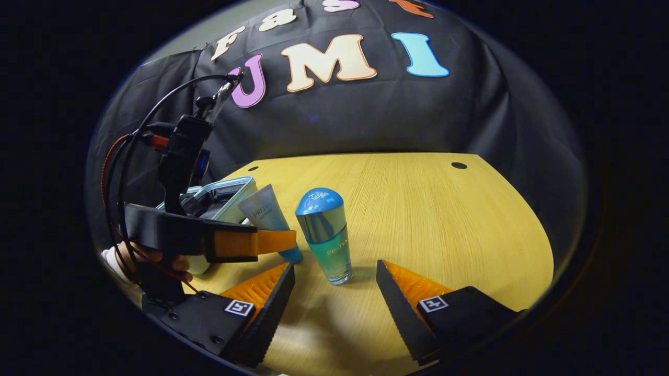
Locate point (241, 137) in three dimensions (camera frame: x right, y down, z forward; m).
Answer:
(-0.525, -0.361, 0.783)

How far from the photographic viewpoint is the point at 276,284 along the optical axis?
103 mm

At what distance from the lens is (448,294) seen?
0.216 feet

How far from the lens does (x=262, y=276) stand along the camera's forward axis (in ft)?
0.372

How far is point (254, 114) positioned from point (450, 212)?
900 mm

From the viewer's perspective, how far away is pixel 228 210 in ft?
0.977

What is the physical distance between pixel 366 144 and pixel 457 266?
1.951ft

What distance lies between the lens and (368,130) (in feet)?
1.999

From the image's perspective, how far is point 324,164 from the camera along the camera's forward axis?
621mm

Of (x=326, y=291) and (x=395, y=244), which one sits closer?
(x=326, y=291)

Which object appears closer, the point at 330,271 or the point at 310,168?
the point at 330,271

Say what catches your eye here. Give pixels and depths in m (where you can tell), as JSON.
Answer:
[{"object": "tube", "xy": [265, 212], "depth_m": 0.184}, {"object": "suitcase", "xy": [230, 196]}, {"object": "bottle", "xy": [326, 235], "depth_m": 0.130}]

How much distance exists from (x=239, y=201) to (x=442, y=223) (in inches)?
16.59

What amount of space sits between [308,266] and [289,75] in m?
0.783

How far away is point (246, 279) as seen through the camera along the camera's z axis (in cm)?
21.6

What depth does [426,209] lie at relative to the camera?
0.979 feet

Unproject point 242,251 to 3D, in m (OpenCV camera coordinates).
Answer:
(-0.098, 0.070, 0.147)

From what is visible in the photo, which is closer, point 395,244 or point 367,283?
point 367,283
